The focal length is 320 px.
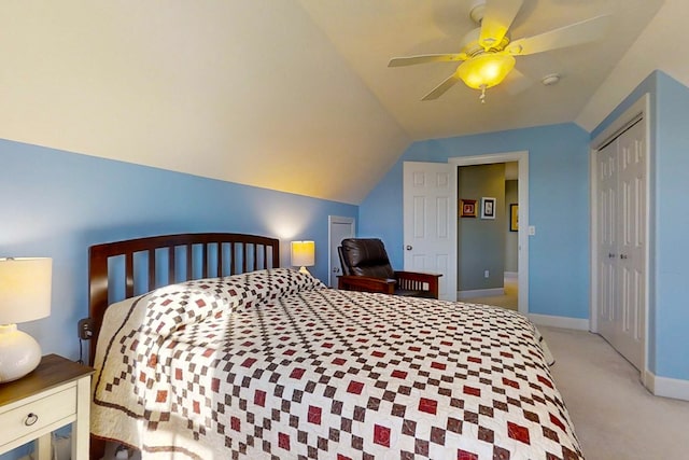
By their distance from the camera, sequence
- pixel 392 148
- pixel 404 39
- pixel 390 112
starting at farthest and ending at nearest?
pixel 392 148
pixel 390 112
pixel 404 39

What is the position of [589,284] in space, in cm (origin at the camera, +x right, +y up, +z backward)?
(278, -62, -369)

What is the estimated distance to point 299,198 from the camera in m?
3.38

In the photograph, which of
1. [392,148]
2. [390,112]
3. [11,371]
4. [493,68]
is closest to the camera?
[11,371]

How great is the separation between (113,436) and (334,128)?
8.49ft

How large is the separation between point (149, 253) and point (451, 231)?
137 inches

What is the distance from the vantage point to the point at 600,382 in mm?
2398

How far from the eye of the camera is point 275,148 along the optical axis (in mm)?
2613

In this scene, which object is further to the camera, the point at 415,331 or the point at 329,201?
the point at 329,201

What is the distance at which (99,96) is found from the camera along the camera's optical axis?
5.02 ft

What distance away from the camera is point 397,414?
0.90m

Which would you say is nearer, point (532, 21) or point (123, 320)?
point (123, 320)

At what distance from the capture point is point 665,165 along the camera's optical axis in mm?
2221

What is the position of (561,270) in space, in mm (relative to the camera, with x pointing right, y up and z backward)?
(2575, -486, -3852)

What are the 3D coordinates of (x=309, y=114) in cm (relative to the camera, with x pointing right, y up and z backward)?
(-28, 93, -262)

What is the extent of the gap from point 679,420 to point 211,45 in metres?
3.41

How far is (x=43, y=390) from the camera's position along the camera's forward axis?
1.10 m

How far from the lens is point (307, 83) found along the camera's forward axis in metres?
2.34

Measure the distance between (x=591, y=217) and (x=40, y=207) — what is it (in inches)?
185

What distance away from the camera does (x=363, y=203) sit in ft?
15.5

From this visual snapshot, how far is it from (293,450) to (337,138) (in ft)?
8.74

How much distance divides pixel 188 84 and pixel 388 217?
324cm

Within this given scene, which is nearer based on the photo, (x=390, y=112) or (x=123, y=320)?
(x=123, y=320)
